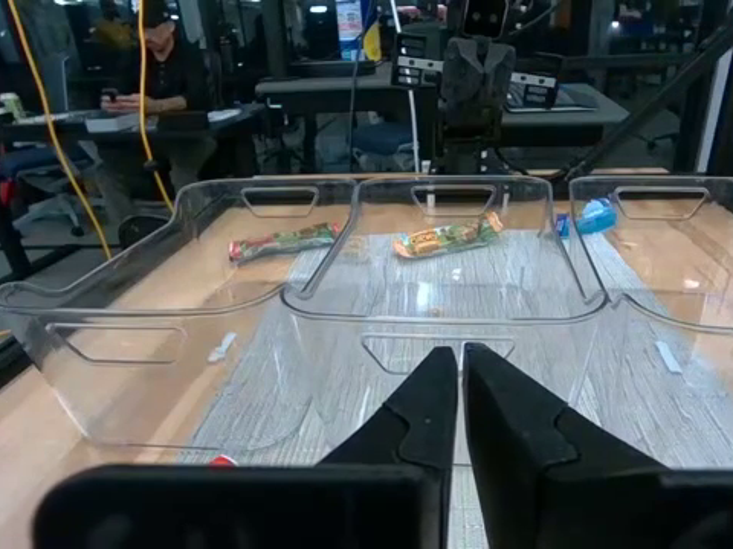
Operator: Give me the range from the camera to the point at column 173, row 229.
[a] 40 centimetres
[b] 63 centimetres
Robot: b
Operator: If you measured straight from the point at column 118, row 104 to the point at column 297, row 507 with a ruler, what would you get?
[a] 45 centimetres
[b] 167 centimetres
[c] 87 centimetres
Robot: b
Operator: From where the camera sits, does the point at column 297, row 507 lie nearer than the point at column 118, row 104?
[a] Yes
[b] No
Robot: a
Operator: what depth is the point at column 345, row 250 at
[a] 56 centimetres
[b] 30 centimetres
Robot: a
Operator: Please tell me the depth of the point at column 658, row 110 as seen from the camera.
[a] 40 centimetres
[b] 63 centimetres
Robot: b
